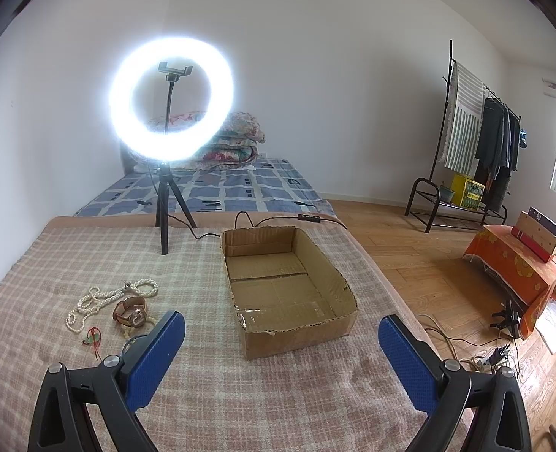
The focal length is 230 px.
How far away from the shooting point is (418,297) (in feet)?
2.953

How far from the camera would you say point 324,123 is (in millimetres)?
1654

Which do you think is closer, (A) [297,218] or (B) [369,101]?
(A) [297,218]

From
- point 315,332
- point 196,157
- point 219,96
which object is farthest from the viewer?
point 196,157

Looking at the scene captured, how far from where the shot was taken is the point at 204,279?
41.4 cm

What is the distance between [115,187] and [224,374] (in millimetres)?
1046

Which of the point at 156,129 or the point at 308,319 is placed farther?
the point at 156,129

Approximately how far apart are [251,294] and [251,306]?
0.029 metres

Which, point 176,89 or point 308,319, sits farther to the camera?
point 176,89

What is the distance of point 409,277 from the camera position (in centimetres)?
104.0

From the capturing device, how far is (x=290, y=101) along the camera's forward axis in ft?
5.079

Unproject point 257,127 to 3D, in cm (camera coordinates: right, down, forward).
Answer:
(-11.1, -52.8, 117.1)

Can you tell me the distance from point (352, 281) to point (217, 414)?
0.347 metres

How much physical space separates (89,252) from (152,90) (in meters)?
1.409

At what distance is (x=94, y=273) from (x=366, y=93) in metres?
1.985

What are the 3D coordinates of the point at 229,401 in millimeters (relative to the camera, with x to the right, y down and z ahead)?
(-59, 207, 217)

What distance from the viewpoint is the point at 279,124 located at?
1620 millimetres

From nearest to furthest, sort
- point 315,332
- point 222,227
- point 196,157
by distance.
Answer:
point 315,332 → point 222,227 → point 196,157

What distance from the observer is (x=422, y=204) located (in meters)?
2.025

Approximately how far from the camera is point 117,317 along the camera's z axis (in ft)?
0.917

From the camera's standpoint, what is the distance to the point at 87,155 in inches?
27.83

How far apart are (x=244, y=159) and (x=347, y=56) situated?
1206 millimetres

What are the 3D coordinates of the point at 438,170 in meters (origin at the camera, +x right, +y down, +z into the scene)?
(1.514, -0.559, 1.800)
